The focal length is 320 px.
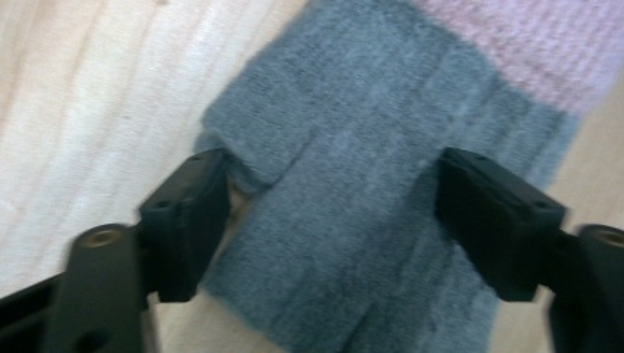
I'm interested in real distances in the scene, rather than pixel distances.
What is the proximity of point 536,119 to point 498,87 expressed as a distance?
0.054 ft

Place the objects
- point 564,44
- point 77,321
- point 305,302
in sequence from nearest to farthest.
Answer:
point 77,321 < point 305,302 < point 564,44

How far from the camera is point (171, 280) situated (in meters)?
0.067

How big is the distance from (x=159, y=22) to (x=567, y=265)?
0.424 ft

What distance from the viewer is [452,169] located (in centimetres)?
9.0

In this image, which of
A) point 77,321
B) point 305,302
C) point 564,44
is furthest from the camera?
point 564,44

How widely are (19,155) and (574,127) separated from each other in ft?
0.635

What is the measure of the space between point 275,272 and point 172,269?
0.032 m

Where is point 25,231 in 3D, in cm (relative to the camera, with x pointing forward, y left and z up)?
(9.9, 8.9, -1.7)

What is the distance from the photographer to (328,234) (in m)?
0.093

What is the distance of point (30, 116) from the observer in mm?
100

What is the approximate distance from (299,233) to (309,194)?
1.1 centimetres

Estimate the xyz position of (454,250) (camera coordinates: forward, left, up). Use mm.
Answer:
(99, -44, -23)

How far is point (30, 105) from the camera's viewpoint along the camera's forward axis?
100mm

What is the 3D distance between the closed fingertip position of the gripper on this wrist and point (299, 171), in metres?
0.016

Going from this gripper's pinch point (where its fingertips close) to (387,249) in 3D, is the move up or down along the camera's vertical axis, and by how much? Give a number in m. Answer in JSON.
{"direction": "down", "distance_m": 0.026}

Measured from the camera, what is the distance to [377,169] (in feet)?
0.313

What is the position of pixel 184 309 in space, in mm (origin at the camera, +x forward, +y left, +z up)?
(103, 41, -43)

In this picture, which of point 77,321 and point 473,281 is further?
point 473,281

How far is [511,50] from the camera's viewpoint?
11.4 cm

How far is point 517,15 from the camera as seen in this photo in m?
0.113

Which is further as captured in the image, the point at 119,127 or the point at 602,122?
the point at 602,122

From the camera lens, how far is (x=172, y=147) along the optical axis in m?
0.104

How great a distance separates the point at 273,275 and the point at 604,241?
7.6 centimetres

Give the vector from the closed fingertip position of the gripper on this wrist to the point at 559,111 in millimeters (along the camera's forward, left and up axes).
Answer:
(9, -87, 20)

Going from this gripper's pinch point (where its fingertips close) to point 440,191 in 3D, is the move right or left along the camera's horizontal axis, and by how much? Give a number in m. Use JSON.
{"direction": "right", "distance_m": 0.035}

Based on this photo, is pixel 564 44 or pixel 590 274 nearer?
pixel 590 274
